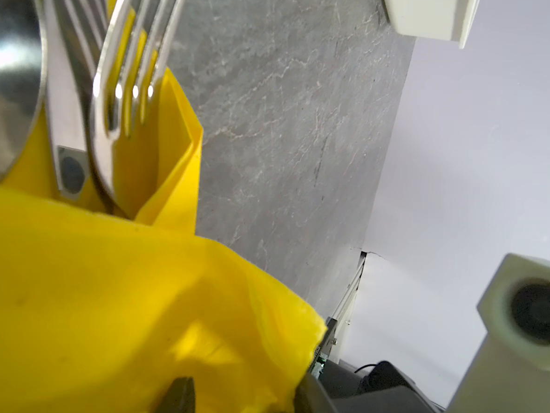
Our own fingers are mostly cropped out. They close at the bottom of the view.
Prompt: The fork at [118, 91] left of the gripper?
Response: Yes

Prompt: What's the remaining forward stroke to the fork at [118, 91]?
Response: Around 2.0 centimetres

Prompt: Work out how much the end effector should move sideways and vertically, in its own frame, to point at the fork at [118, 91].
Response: Left 2.9 centimetres, up 7.9 centimetres

